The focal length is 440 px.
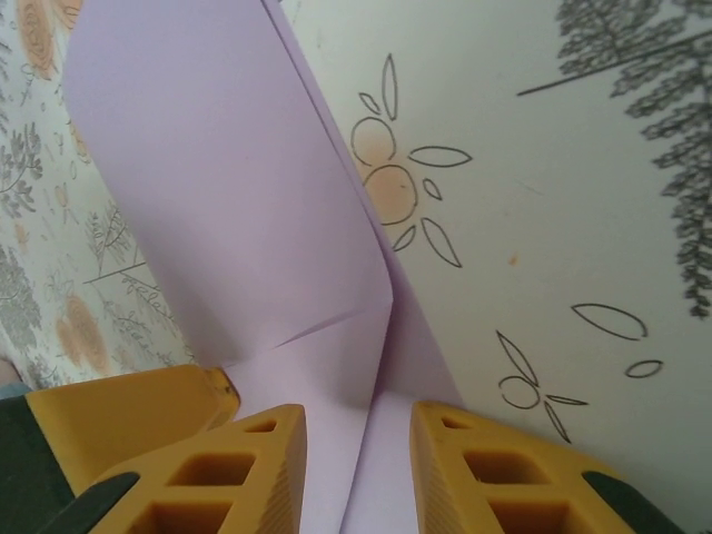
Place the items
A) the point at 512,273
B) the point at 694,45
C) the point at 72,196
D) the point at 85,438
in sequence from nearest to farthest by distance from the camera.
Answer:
the point at 694,45 → the point at 512,273 → the point at 85,438 → the point at 72,196

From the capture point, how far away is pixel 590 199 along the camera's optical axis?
59 mm

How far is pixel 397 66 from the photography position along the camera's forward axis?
7.1cm

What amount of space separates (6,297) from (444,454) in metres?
0.385

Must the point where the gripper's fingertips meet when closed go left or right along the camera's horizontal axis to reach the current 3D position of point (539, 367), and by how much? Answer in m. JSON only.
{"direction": "right", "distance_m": 0.029}

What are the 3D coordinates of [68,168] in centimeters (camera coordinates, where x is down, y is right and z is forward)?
(-3.9, -11.5, 17.4)

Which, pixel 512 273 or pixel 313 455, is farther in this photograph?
pixel 313 455

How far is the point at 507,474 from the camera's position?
0.073 metres

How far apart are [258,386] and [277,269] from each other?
0.142 ft

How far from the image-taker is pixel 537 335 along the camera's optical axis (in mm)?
70

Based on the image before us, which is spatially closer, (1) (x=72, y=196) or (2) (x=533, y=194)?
(2) (x=533, y=194)

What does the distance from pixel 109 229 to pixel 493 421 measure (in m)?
0.153

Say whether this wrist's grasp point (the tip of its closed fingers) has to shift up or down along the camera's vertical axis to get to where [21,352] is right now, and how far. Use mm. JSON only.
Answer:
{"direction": "down", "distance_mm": 37}

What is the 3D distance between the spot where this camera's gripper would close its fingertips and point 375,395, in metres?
0.008

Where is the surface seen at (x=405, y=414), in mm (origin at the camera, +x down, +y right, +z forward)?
(32, 11, 95)

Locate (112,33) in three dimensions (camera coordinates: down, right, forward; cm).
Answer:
(-6.5, -6.9, 12.2)

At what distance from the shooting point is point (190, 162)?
117 millimetres

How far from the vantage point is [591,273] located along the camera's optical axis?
6.2 centimetres

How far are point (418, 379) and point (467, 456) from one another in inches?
0.81

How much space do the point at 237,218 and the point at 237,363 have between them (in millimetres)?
48

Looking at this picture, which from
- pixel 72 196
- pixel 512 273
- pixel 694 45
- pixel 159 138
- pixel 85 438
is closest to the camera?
pixel 694 45

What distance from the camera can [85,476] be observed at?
0.295ft

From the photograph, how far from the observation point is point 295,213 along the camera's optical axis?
9.7 centimetres

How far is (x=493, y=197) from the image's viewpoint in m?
0.068

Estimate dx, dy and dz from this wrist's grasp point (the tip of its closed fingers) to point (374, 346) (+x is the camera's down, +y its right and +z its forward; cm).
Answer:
(-1.7, 0.3, 0.1)
